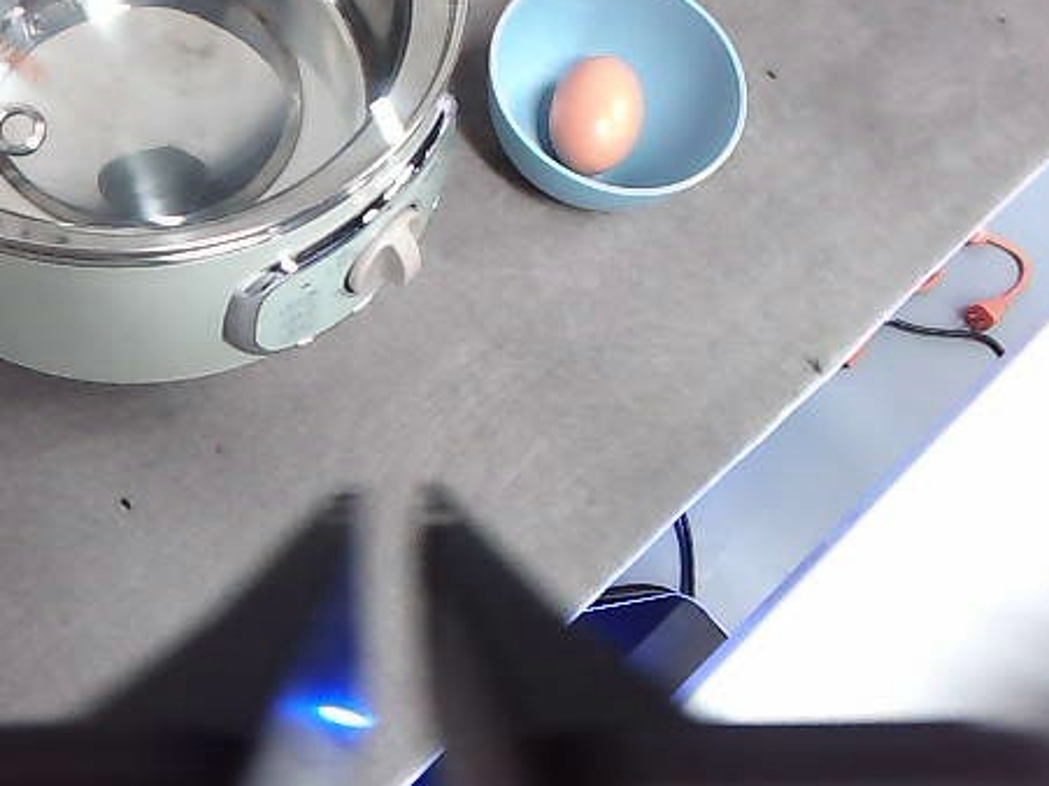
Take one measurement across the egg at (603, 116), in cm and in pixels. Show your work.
True size ≈ 4.3 cm
Edge pixels: (550, 116), (643, 116)
Apparent size = 643 − 550 = 93 px
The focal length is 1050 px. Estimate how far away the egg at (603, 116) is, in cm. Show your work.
Depth = focal length × true size ÷ apparent size = 1050 × 4.3 ÷ 93 = 48.5 cm
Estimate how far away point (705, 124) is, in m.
0.48
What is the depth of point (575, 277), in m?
0.50
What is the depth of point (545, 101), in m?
0.51
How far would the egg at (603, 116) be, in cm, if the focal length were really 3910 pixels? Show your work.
Depth = focal length × true size ÷ apparent size = 3910 × 4.3 ÷ 93 = 180.8 cm
